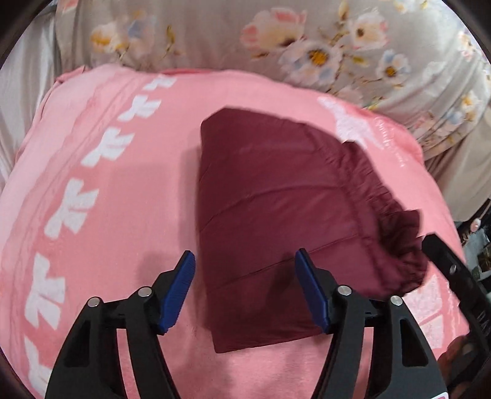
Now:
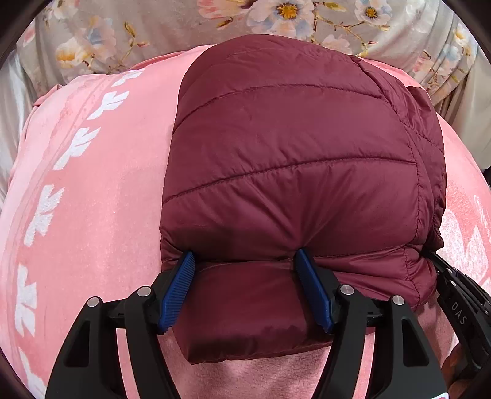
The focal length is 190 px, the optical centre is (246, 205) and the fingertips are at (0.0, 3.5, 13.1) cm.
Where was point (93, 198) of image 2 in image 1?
[127, 205]
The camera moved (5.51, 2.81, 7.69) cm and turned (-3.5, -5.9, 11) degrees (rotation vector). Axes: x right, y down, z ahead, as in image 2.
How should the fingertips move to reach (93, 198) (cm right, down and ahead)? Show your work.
Match in image 1: (127, 205)
Lens distortion: too large to triangulate
Depth ≈ 17.4 cm
Right of the camera ≈ -18.5 cm
Down from the camera ≈ -0.8 cm
Offset = (right, down, depth) − fingertips = (-18.5, -0.8, 17.4) − (0.0, 3.5, 13.1) = (-18.5, -4.3, 4.3) cm
Between the fingers? no
